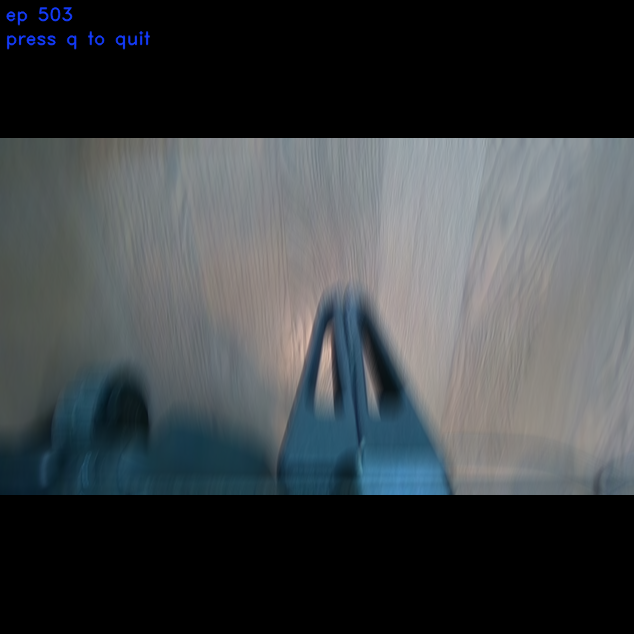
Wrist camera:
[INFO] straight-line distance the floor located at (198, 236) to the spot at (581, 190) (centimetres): 49.9
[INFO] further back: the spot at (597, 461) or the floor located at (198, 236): spot at (597, 461)
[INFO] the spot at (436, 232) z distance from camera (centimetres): 41.9
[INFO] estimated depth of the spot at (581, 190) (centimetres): 39.9
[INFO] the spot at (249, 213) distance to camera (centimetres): 41.6
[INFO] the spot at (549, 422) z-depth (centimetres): 55.2
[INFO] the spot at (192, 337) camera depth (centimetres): 49.3
